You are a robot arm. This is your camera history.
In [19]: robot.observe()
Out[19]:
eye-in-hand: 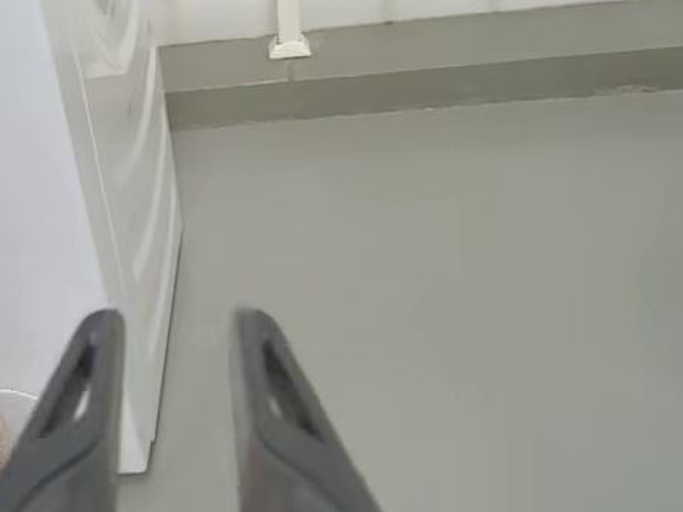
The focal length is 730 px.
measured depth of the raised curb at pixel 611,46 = 143.0 centimeters
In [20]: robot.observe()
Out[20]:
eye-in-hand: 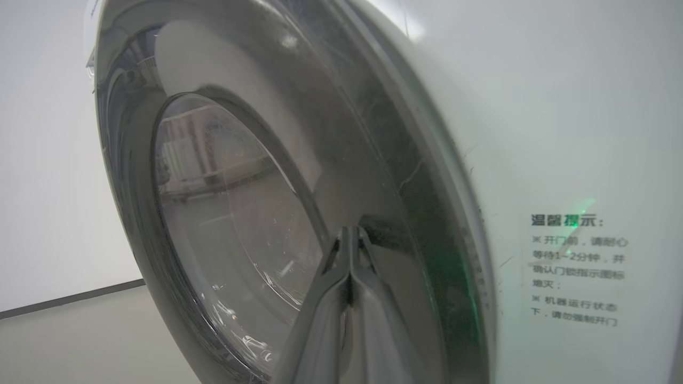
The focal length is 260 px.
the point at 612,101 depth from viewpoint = 9.5 centimeters
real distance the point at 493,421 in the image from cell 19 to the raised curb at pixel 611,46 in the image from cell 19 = 89.9 centimeters
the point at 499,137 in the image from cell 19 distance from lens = 132.6 centimeters
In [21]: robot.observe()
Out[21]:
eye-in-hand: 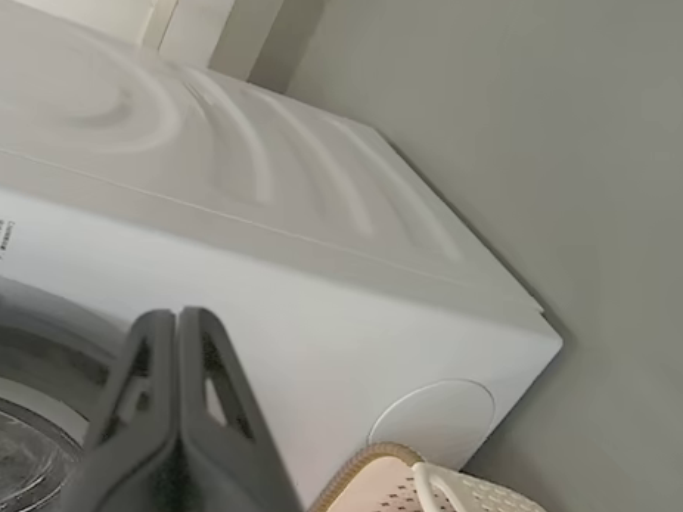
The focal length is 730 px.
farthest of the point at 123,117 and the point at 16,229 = the point at 123,117
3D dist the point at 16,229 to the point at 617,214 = 51.4 centimeters
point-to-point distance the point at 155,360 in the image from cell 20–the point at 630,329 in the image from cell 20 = 114.2 centimeters
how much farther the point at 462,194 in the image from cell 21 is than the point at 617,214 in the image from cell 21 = 19.2 centimeters
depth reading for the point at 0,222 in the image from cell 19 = 49.6 centimeters
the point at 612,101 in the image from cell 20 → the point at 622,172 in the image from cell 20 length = 2.8 centimeters
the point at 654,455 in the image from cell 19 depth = 75.4 centimeters
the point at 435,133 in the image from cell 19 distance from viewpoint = 134.4 centimeters
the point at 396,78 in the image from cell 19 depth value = 138.1 centimeters
